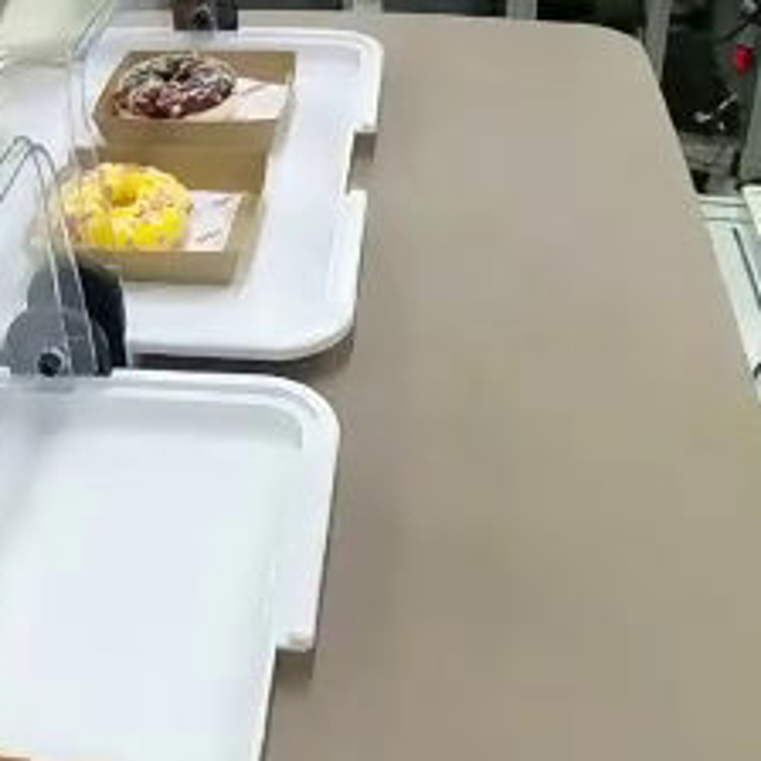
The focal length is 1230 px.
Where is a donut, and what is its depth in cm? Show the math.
Position in the image: (171, 86)
Edge pixels: (120, 84), (236, 84)
Span in pixels = 236 - 120 = 116 px
Actual span ~ 9.0 cm
Distance from the camera = focal length * actual span / span in pixels = 1230 * 9.0 / 116 = 95.4 cm
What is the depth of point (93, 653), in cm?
54.8
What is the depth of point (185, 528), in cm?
60.4
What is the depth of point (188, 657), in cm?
54.5
